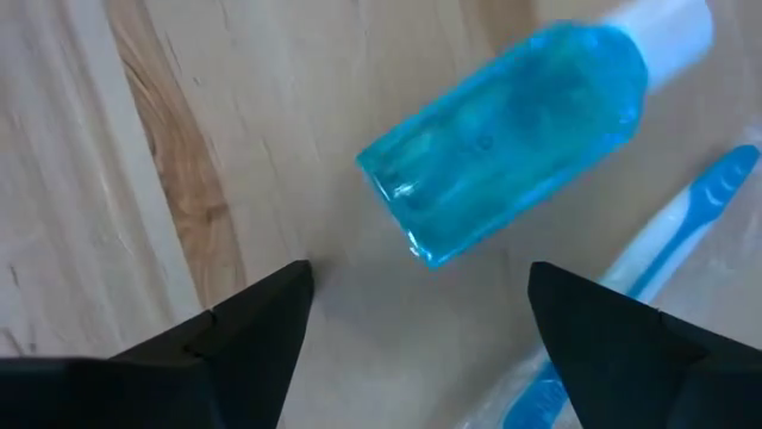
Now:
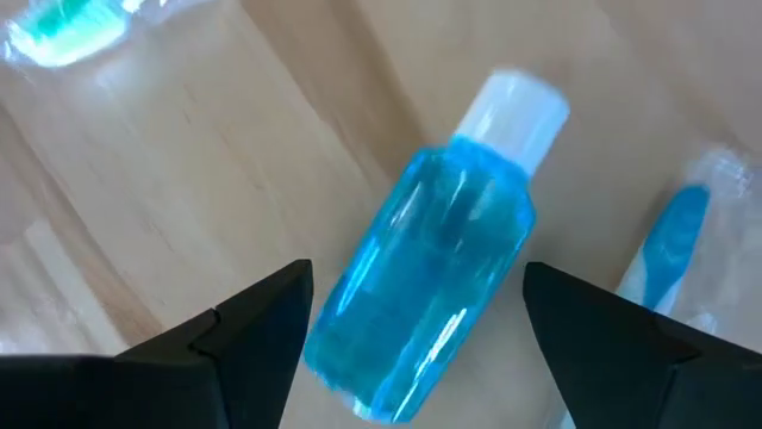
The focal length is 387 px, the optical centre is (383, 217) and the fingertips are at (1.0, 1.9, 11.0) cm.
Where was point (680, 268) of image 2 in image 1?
[718, 210]
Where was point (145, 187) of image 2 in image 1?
out of view
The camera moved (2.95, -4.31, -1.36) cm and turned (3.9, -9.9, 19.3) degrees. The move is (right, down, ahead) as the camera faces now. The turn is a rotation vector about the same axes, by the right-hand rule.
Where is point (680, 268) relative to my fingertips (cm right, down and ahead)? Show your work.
In image 1: (718, 210)
Lens distortion: small
Without the rotation = (718, 210) rotated by (-3.9, 9.9, -19.3) degrees = (829, 94)
Shift in y = 94 − 268 = -174 px
Pixels from centre = 94 − 217 = -123 px
Depth = (focal length × move down − pixels from centre × move ahead) / shift = (387 × (-4.31) − (-123) × (-1.36)) / (-174) = (-1667.97 − 167.28) / (-174) = -1835.25 / (-174) = 10.5 cm
Right of the camera ≈ 8.2 cm
Down from the camera ≈ 1.4 cm
Offset = (right, down, depth) − fingertips = (8.2, 1.4, 10.5) − (1.0, 1.9, 11.0) = (7.2, -0.5, -0.5) cm
Between the fingers? no
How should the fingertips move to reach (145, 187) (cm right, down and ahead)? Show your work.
In image 1: out of view, so can't triangulate
Estimated depth ≈ 12.2 cm
Right of the camera = (x − centre x) × depth / focal length = (145 − 383) × 12.2 / 387 = -7.5 cm
Down from the camera = (y − centre y) × depth / focal length = (187 − 217) × 12.2 / 387 = -0.9 cm
Offset = (right, down, depth) − fingertips = (-7.5, -0.9, 12.2) − (1.0, 1.9, 11.0) = (-8.5, -2.8, 1.2) cm
Between the fingers? no
